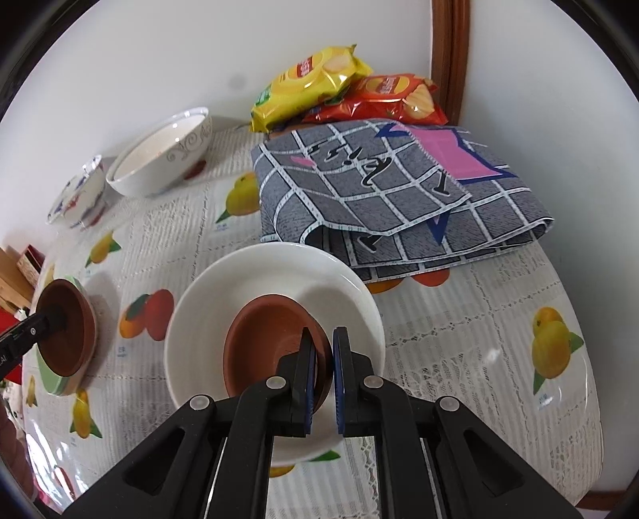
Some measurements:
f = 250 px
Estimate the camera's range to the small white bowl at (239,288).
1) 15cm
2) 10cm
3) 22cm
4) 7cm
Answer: 1)
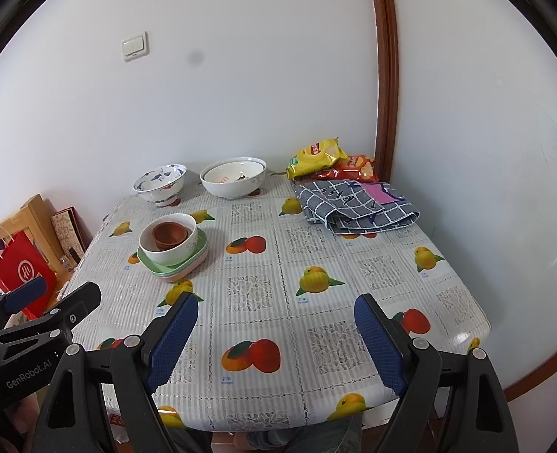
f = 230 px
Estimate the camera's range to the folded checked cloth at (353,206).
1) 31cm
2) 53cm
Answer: 2)
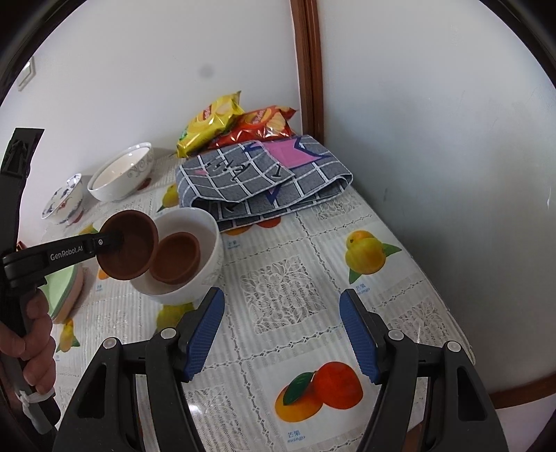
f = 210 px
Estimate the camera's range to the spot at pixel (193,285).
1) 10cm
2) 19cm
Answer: 2)
